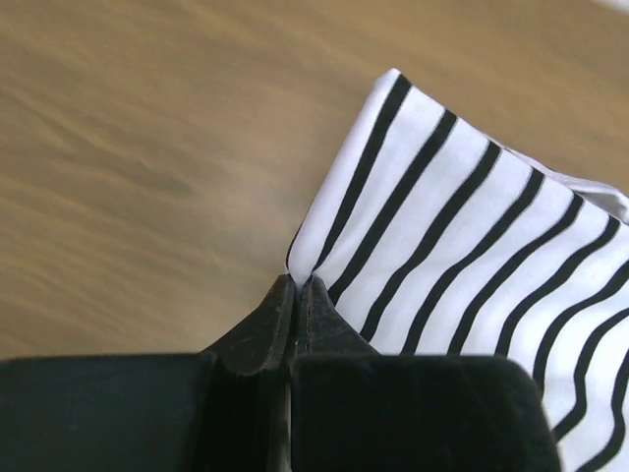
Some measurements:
(1) Need depth of the spot at (182, 120) from the camera.
Solution: 179 millimetres.
(2) Say whether the spot at (380, 323) is located less than 70 millimetres from the camera that shot this.
Solution: No.
(3) Estimate how far from the lens the spot at (436, 62) is.
Solution: 171 millimetres.
(4) How far is the spot at (39, 197) from me, looking through this camera?
Solution: 185 millimetres.
(5) What distance separates the spot at (308, 79) from the camera?
Solution: 175 millimetres.
(6) Depth reading at the spot at (196, 275)?
Solution: 183 millimetres.
